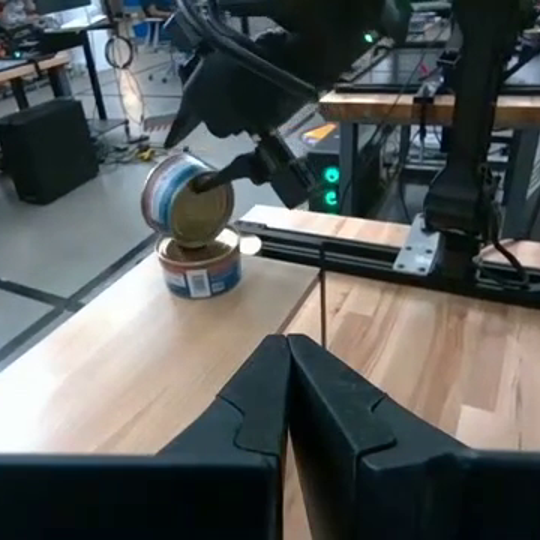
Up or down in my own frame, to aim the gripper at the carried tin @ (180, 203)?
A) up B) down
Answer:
B
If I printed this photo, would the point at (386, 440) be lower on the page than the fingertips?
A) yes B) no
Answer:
A
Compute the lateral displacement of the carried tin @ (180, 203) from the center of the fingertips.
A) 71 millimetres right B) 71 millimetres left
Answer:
B
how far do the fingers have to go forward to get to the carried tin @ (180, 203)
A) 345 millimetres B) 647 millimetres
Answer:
A
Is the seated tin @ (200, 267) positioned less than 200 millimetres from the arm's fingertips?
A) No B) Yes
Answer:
A
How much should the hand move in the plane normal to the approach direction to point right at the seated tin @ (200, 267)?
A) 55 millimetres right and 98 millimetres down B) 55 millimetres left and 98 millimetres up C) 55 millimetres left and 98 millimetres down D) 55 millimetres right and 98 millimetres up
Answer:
C
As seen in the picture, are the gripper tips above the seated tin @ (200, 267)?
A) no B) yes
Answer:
A
